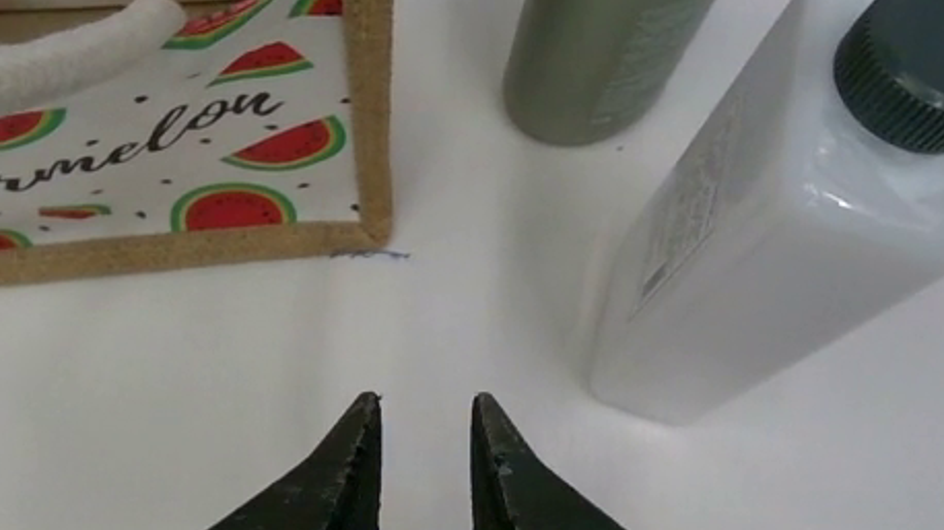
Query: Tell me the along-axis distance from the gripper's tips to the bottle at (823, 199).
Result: Approximately 4.4 centimeters.
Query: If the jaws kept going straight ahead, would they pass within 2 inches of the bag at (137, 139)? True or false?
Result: false
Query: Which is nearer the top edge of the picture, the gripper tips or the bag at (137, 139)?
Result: The bag at (137, 139) is nearer the top of the picture than the gripper tips.
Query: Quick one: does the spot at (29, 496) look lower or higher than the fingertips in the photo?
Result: The spot at (29, 496) is lower in the photo.
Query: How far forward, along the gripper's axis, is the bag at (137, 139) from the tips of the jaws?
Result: Around 10.7 centimeters to go.
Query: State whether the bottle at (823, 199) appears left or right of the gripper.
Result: Right, as far as I can tell.
